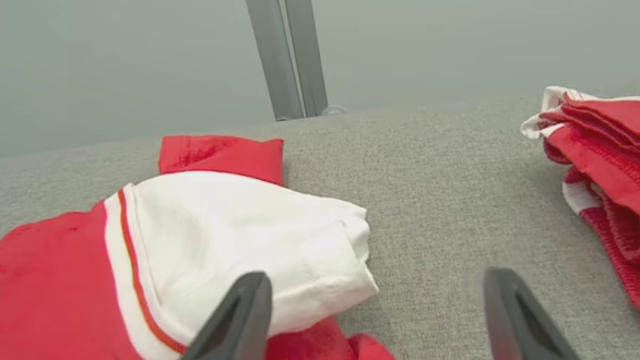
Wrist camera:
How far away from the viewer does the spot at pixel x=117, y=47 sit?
Measured from the camera, the spot at pixel x=117, y=47 is 70.2 centimeters away.
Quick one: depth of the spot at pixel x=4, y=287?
The z-distance from the camera to the spot at pixel x=4, y=287 is 23.2 centimeters.
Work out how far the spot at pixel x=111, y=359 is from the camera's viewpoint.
The distance between the lens and the spot at pixel x=111, y=359 is 19.3 centimeters.
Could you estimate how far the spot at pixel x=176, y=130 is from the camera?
Measured from the camera, the spot at pixel x=176, y=130 is 75.7 centimeters away.
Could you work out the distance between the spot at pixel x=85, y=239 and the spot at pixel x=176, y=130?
A straight line from the spot at pixel x=85, y=239 to the spot at pixel x=176, y=130 would be 51.7 centimeters long.
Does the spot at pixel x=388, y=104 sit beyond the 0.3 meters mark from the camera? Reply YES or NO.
YES
